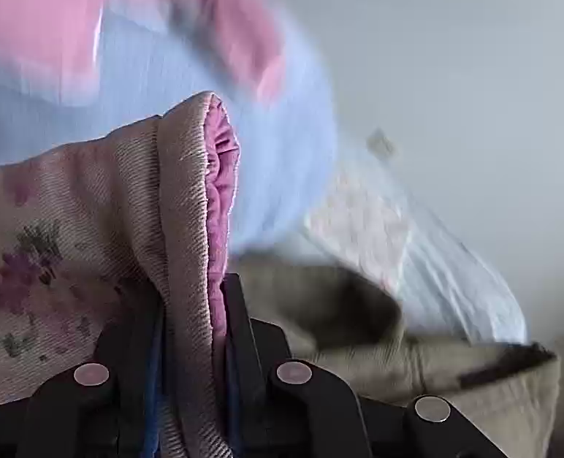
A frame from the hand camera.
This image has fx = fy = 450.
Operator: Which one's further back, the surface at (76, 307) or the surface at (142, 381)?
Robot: surface at (76, 307)
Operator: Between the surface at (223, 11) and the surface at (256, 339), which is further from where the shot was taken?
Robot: surface at (223, 11)
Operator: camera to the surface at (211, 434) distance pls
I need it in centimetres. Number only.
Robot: 8.9
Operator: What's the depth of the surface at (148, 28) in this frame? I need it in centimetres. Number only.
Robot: 22.6
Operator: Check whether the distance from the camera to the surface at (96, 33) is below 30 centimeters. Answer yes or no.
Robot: yes
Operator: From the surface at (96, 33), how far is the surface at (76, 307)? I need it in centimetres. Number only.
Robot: 15.6
